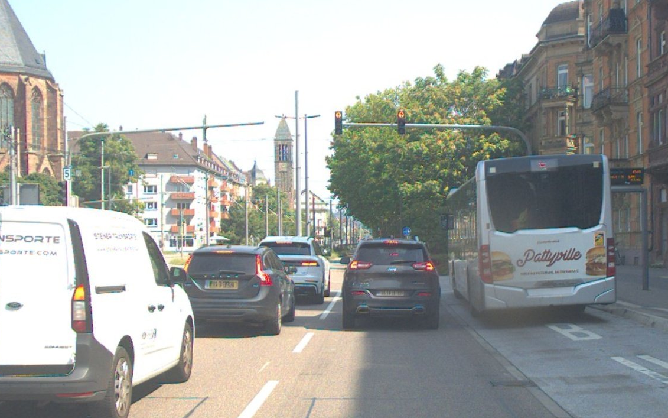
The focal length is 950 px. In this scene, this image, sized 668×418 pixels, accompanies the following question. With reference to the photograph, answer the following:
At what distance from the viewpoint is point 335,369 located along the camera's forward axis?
12.0 m

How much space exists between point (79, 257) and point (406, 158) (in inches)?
2730

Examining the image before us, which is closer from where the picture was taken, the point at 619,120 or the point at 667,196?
the point at 667,196

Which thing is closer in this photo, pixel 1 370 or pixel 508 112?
pixel 1 370

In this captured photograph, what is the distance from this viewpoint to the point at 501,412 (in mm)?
8854

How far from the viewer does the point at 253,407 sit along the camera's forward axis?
9166mm

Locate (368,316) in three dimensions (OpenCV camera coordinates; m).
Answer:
(0.64, 1.90, 17.70)

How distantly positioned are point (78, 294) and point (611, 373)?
6.41 m

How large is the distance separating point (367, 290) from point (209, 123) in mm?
19054

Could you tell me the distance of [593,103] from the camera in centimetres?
5699

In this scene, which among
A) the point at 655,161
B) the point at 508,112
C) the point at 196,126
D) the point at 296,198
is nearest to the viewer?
the point at 196,126

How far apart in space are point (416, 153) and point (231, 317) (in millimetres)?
58136

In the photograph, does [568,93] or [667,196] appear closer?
[667,196]

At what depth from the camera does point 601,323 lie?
16.9m

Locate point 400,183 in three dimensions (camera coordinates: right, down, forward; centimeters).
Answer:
(547, -200, 7807)

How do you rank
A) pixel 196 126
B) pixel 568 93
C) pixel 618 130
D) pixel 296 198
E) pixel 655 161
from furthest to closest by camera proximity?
1. pixel 568 93
2. pixel 296 198
3. pixel 618 130
4. pixel 655 161
5. pixel 196 126

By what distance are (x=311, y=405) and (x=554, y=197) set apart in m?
9.25

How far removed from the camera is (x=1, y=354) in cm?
747

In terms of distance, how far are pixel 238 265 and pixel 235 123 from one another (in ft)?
62.8

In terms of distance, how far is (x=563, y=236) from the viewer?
17217 mm

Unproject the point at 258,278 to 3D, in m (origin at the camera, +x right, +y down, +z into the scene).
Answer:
(-1.26, 1.10, 16.02)

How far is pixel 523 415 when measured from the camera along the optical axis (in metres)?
8.61

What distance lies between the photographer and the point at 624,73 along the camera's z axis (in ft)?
168
